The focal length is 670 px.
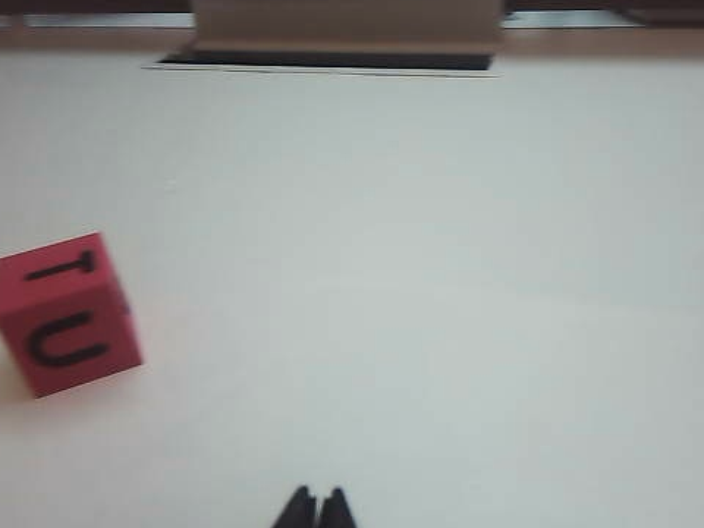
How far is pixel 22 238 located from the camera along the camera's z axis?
45.2 centimetres

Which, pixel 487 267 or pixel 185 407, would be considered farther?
pixel 487 267

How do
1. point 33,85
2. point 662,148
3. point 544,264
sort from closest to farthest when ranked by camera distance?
1. point 544,264
2. point 662,148
3. point 33,85

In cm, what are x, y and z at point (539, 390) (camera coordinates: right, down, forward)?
(8.1, 5.5, 28.7)

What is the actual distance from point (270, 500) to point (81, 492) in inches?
3.05

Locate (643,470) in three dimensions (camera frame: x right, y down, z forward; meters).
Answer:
(0.110, 0.078, 0.248)

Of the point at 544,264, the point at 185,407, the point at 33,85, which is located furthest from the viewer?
the point at 33,85

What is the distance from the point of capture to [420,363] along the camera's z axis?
1.015ft

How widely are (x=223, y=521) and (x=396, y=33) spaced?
0.602 meters

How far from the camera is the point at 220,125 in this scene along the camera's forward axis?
583mm

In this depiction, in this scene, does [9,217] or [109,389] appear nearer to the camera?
[109,389]

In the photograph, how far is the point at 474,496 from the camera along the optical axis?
24.8 cm

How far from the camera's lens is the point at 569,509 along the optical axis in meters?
0.239

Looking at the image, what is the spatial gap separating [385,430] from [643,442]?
10.2 centimetres

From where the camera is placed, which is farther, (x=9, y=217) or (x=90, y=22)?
(x=90, y=22)

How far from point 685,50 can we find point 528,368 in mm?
472

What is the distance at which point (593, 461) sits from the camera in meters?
0.254

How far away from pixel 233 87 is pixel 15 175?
0.221 meters

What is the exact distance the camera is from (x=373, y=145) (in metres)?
0.515

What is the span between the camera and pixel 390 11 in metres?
0.723

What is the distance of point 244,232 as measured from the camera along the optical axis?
1.399 feet

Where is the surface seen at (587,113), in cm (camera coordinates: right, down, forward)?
(18.8, -12.0, 52.3)

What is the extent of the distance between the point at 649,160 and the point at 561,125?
83 millimetres
